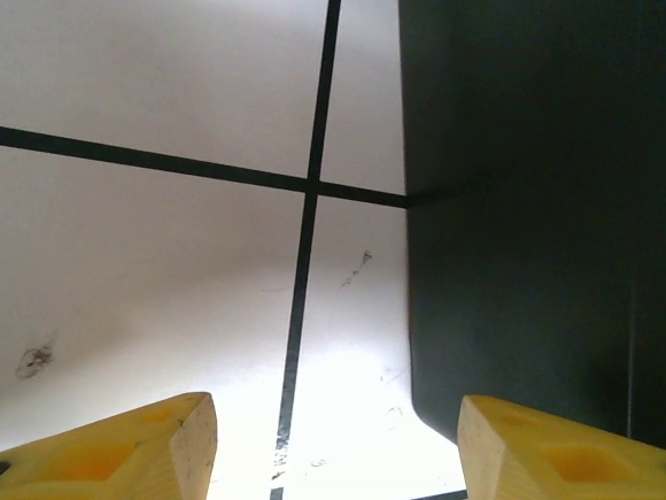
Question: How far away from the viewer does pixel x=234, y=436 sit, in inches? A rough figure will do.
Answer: The camera is 5in from pixel x=234, y=436.

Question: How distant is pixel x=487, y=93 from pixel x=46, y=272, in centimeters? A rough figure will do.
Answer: I'd say 11cm.

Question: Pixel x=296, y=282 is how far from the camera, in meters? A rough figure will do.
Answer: Somewhere near 0.13m.

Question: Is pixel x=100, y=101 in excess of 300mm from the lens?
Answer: nope

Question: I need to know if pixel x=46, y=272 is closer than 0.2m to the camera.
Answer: yep

